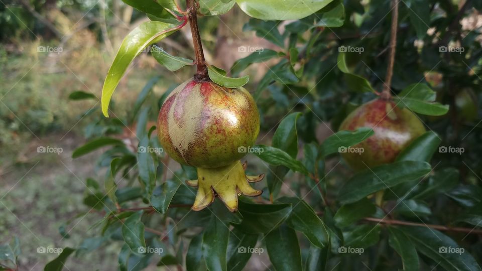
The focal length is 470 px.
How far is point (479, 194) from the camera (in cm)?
43.9
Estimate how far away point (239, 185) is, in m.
0.344
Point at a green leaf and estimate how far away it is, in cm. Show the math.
Position in the image: (131, 52)
Edge pixels: (102, 112), (158, 22)
Span in pixels = √((158 - 102)² + (112 - 22)²) = 106 px
Real span ≈ 6.2 cm
Distance from the camera = focal length · real span / span in pixels = 470 · 6.2 / 106 = 27.5 cm
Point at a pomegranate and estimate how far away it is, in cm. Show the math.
Position in the image: (211, 138)
Edge pixels: (193, 78), (233, 211)
Span in pixels = √((233 - 193)² + (211 - 78)²) = 139 px
Real span ≈ 9.2 cm
Distance from the camera = focal length · real span / span in pixels = 470 · 9.2 / 139 = 31.1 cm
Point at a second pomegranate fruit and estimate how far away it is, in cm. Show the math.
Position in the image: (384, 131)
Edge pixels: (343, 157), (411, 112)
Span in pixels = √((411 - 343)² + (157 - 112)²) = 82 px
Real span ≈ 7.2 cm
Distance from the camera = focal length · real span / span in pixels = 470 · 7.2 / 82 = 41.3 cm
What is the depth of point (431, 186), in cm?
44.0
